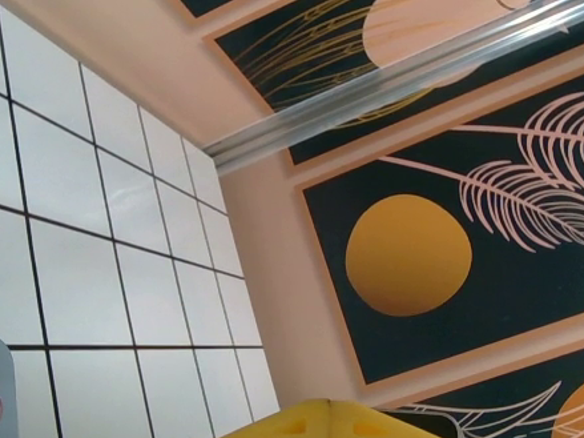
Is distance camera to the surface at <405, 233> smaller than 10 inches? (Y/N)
N
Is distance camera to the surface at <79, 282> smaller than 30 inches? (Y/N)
Y
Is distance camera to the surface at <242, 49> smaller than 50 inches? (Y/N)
Y
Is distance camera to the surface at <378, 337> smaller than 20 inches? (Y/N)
N
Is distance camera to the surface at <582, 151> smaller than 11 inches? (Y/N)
N
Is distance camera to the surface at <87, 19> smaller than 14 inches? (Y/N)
N
